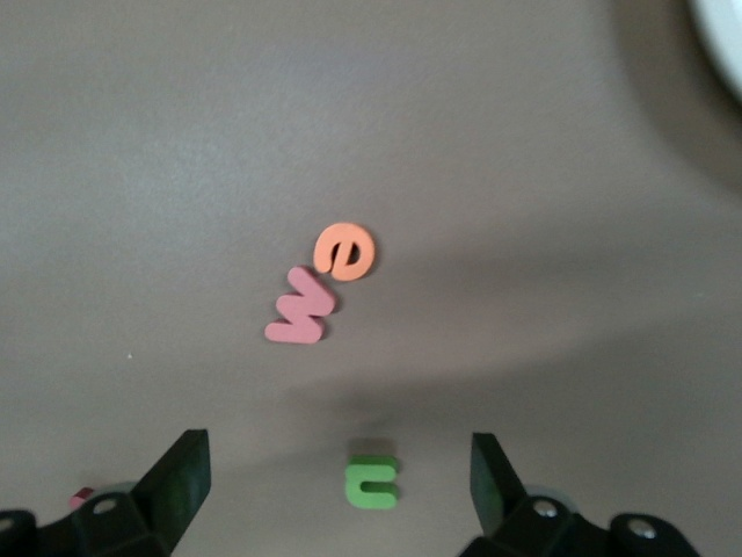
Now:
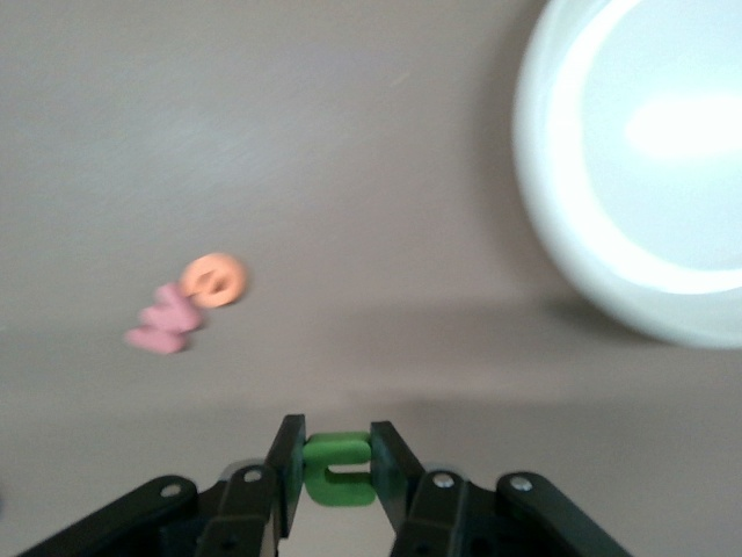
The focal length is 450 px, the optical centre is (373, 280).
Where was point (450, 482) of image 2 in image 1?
on the gripper
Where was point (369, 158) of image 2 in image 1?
[490, 69]
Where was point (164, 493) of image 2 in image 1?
on the gripper
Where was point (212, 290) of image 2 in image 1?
[346, 263]
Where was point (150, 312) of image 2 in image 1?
[285, 302]
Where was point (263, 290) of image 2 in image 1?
[401, 249]
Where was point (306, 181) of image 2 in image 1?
[424, 114]
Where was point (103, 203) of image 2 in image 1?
[206, 196]
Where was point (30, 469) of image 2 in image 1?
hidden
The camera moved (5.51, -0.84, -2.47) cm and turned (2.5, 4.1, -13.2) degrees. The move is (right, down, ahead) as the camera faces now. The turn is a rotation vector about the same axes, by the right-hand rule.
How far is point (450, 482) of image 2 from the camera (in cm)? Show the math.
Same point in image 1: it moves with the camera, so can't triangulate
Depth by eye: about 11.2 cm
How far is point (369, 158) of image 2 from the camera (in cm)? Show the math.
Same point in image 1: (490, 69)
Lens distortion: small
With the camera's turn undone = (490, 69) rotated by (-2.5, -4.1, 13.2) degrees = (496, 123)
Disparity in x = 496 - 369 = 127 px
Pixels from centre = 496 - 373 = 123 px
Depth = (focal length * move right - pixels from centre * move ahead) / disparity = (450 * 5.51 - 123 * (-2.47)) / 127 = (2479.5 - (-303.81)) / 127 = 2783.31 / 127 = 21.9 cm
